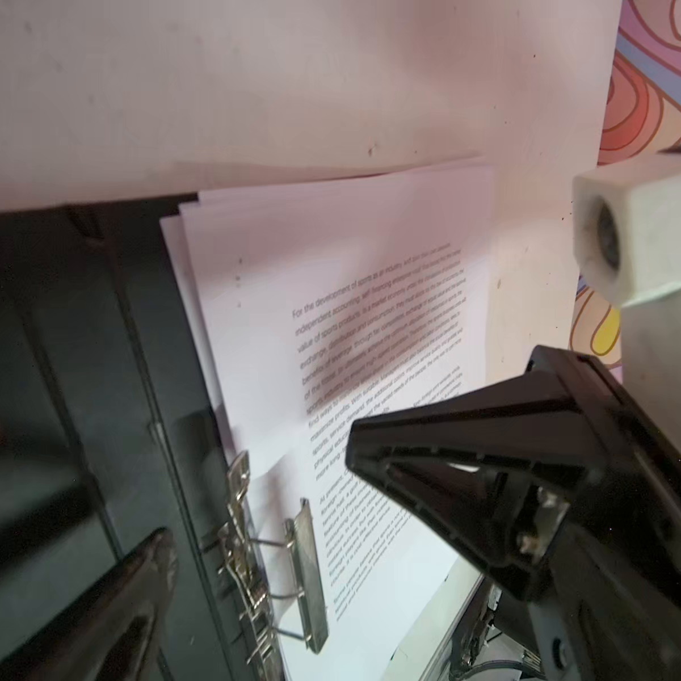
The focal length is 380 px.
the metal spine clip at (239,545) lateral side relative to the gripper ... left
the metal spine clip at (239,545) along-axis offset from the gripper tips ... 3.7 cm
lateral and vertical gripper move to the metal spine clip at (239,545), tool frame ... 4.6 cm to the left, 4.6 cm down
